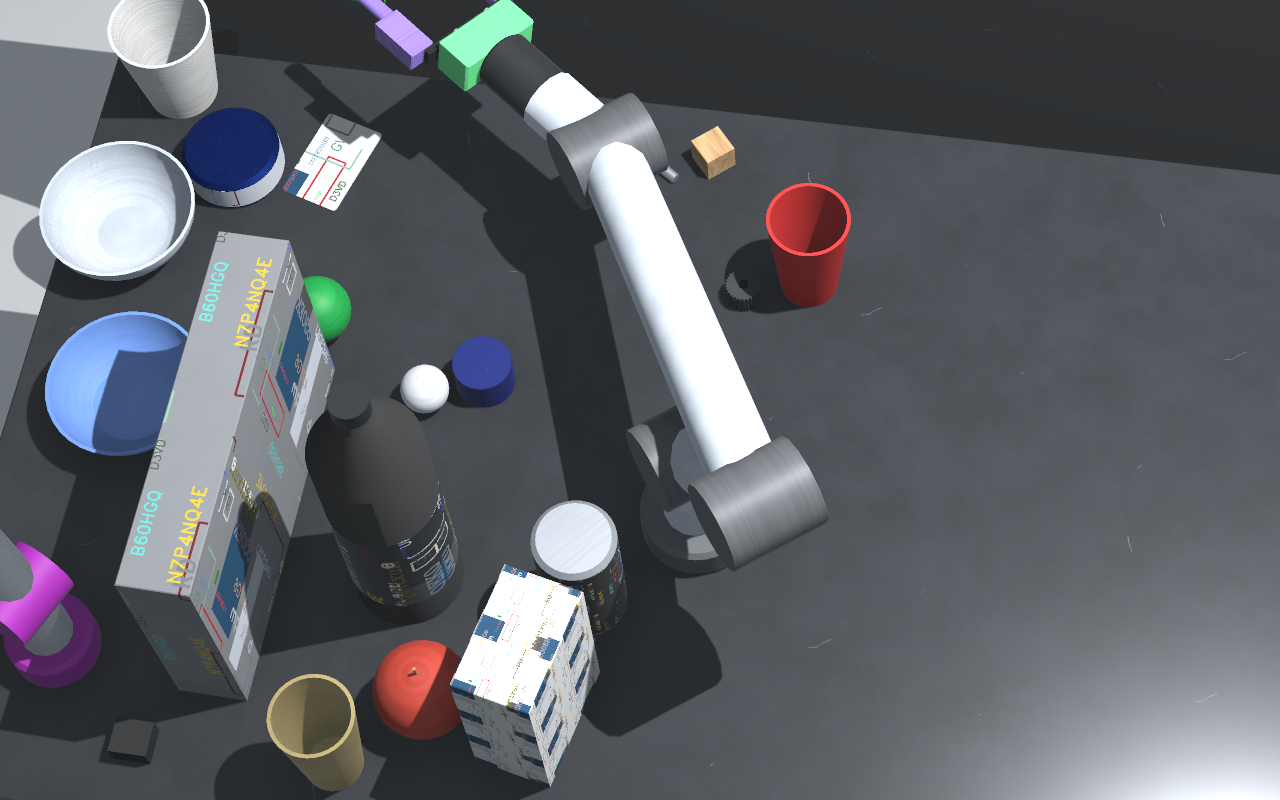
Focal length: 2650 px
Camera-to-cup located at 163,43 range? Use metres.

2.34

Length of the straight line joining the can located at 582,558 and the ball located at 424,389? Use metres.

0.25

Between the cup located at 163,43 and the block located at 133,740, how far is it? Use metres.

0.64

